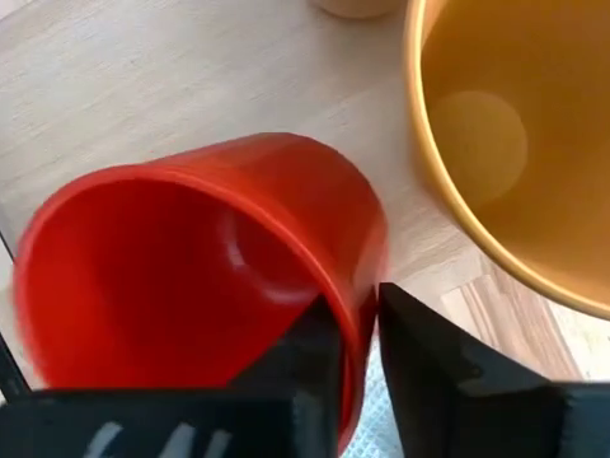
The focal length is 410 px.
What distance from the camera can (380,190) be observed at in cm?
18.8

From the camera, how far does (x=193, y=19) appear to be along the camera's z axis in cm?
19.0

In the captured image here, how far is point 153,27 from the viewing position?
0.192 metres

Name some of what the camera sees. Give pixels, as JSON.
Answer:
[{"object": "orange mug", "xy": [559, 140]}]

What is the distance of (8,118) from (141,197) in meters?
0.138

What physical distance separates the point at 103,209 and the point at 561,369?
35.5cm

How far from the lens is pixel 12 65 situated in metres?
0.201

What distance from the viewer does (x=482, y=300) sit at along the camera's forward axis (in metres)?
0.324

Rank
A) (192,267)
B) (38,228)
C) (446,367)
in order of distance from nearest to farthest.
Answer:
(446,367), (38,228), (192,267)

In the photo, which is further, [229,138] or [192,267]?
[229,138]

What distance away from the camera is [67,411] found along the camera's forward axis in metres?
0.035

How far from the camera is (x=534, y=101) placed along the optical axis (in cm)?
16.8

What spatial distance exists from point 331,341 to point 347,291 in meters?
0.012

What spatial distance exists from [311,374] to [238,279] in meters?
0.101

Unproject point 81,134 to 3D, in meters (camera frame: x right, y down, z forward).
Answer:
(-0.106, -0.045, 0.201)

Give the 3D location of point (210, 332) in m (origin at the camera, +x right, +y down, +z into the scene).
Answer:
(-0.033, 0.036, 0.144)

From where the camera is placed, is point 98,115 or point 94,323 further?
point 98,115

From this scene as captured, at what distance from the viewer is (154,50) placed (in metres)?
0.193
